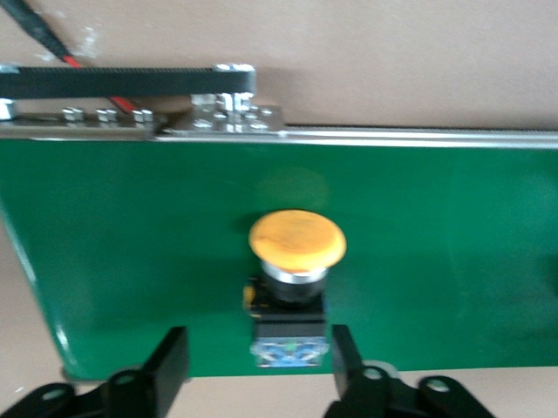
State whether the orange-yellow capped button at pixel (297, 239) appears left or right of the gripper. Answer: right
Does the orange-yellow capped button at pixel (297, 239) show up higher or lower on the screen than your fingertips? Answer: higher
